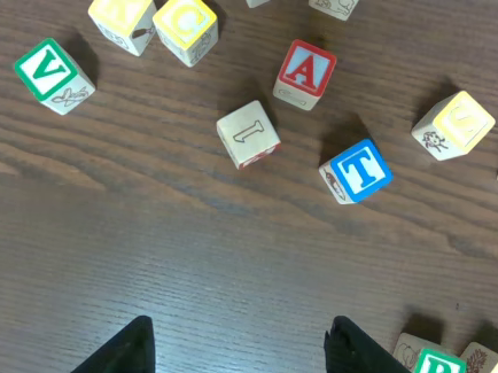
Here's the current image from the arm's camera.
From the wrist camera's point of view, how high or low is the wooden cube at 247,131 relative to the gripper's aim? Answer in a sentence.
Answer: The wooden cube at 247,131 is 1.4 cm up.
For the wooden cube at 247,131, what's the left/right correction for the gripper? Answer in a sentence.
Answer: It's 0.6 cm right.
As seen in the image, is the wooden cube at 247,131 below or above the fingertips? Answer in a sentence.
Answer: The wooden cube at 247,131 appears above the fingertips in the image.
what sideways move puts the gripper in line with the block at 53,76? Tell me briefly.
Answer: Looks like 11.2 cm left.
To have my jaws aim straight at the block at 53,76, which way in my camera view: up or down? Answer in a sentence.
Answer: Move the hand up.
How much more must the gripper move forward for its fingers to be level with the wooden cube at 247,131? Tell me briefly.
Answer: About 15.2 cm, forward only.
